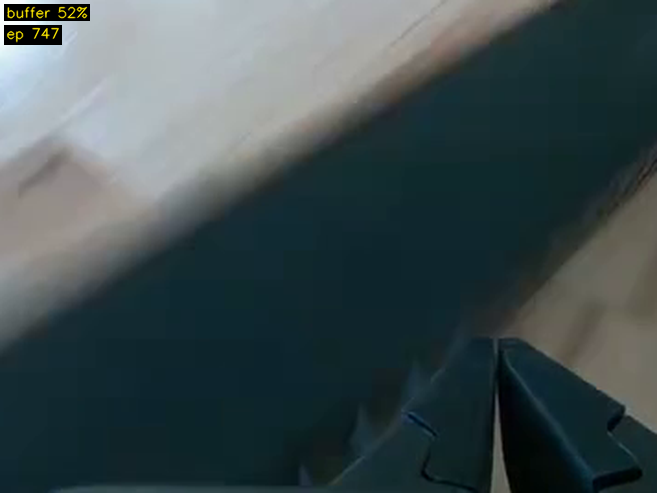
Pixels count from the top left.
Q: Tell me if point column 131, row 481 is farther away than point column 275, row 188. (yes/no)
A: no
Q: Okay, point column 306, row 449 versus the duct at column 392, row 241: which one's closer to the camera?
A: point column 306, row 449
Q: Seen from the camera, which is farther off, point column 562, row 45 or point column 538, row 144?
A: point column 562, row 45
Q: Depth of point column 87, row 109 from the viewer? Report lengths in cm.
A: 20.5 centimetres
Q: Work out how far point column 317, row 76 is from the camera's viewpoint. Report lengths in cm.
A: 22.2 centimetres
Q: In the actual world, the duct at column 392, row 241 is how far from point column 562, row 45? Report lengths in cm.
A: 13.1 centimetres
